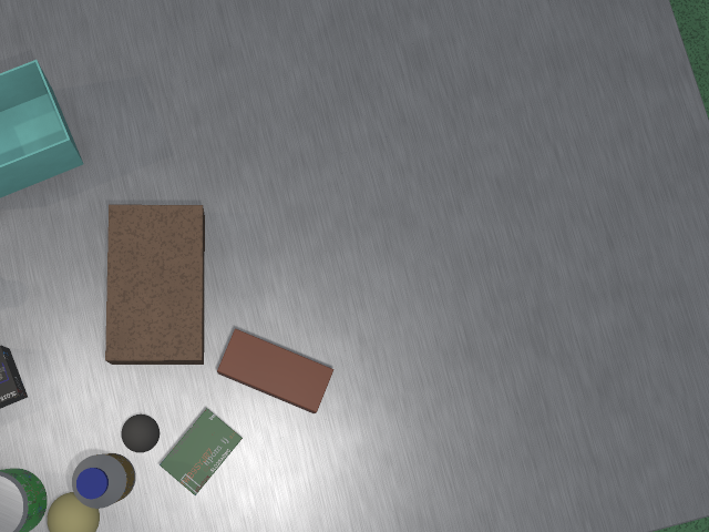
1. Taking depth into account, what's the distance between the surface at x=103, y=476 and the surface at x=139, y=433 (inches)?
approximately 4.8 inches
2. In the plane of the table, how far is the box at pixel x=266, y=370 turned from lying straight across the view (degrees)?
approximately 22°
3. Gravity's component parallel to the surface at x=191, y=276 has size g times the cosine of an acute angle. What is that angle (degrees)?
approximately 90°
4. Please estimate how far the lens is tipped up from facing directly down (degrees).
approximately 12°
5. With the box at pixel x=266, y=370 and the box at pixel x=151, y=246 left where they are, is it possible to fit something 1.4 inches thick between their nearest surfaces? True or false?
false
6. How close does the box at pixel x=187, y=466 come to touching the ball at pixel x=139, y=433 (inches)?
approximately 0.7 inches
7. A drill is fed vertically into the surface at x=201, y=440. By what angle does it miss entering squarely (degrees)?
approximately 0°
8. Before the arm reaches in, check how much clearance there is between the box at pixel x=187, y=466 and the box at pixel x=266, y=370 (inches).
approximately 1.6 inches
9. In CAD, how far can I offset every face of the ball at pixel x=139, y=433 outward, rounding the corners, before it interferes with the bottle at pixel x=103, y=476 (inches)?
approximately 0.4 inches
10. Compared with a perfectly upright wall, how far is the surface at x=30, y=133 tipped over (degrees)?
approximately 90°
